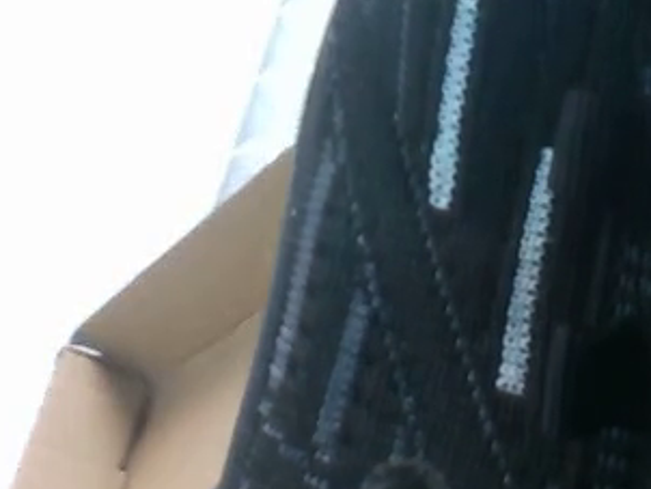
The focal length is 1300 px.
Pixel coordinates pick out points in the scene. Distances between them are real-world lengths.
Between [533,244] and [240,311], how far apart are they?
13.87 inches

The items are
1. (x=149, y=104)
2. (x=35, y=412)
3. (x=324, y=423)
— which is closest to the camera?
(x=324, y=423)

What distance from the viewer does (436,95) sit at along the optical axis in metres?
0.123

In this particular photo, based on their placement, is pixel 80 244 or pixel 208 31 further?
pixel 208 31

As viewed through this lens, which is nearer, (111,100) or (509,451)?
(509,451)

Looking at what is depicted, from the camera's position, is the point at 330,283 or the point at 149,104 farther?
the point at 149,104

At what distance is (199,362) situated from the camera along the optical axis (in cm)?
49.4

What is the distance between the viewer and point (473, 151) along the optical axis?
0.405 feet

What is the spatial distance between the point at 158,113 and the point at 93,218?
7.0cm

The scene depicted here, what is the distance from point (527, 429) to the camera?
4.80 inches

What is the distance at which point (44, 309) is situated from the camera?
0.529 meters

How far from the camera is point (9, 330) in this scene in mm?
512

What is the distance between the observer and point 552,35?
4.91 inches

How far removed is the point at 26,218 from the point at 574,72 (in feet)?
1.392

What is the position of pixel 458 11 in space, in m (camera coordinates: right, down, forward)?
(0.013, -0.022, 0.123)

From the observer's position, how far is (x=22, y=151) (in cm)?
52.4

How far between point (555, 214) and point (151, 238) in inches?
18.80

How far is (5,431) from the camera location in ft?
1.657

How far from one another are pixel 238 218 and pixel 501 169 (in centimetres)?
31.0

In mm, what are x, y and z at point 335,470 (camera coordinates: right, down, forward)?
(1, 20, 119)

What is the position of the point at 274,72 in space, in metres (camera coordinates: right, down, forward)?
(-0.026, -0.089, 0.668)

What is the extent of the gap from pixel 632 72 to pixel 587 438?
1.37 inches

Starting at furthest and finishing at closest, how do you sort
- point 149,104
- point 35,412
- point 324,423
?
point 149,104 > point 35,412 > point 324,423
